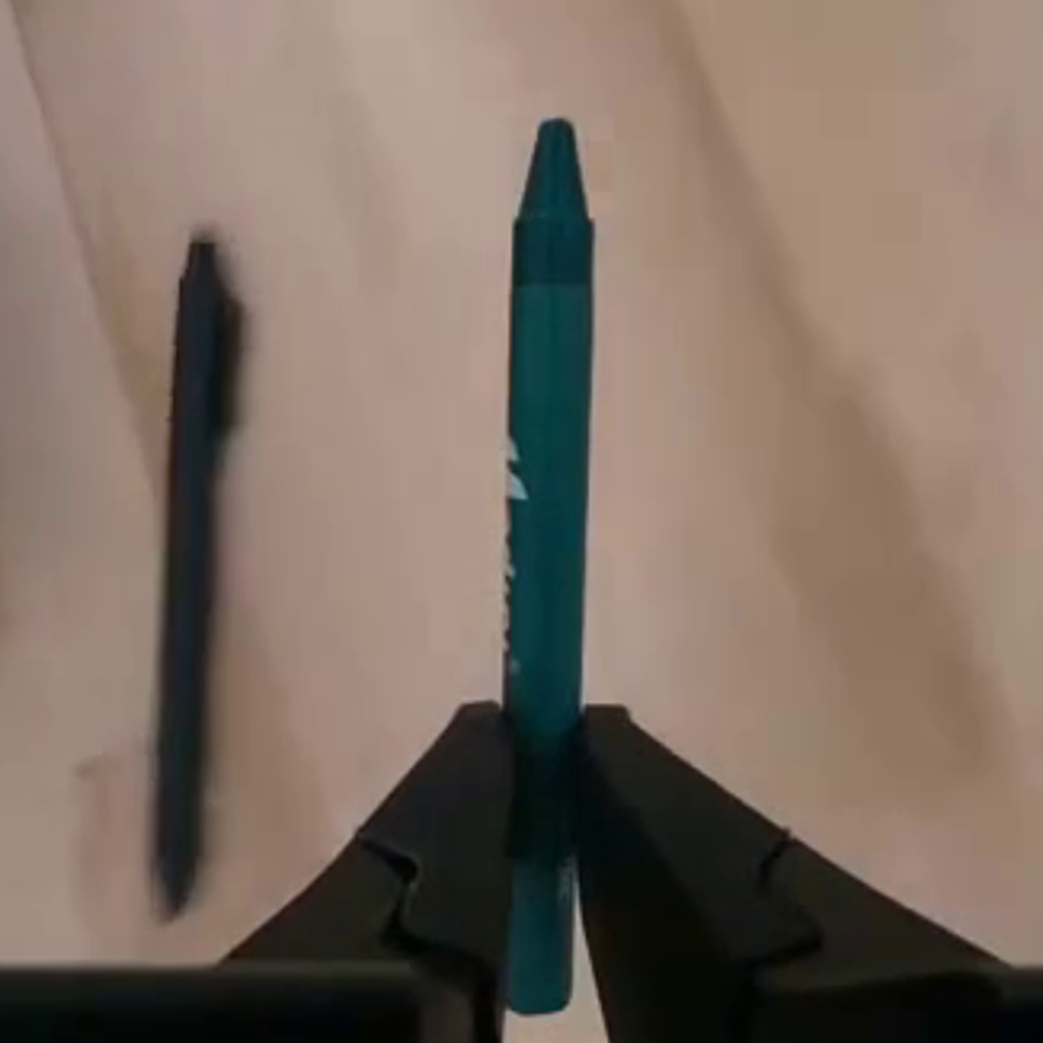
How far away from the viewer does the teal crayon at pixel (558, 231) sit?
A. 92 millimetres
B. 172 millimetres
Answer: A.
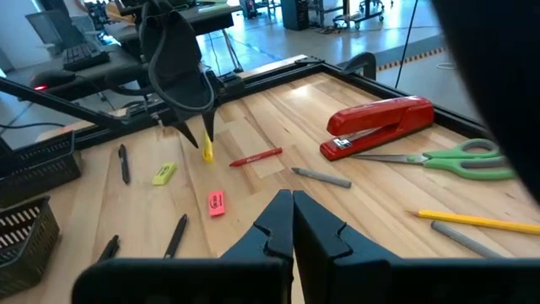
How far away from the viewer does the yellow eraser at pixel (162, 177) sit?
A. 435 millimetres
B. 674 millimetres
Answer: A.
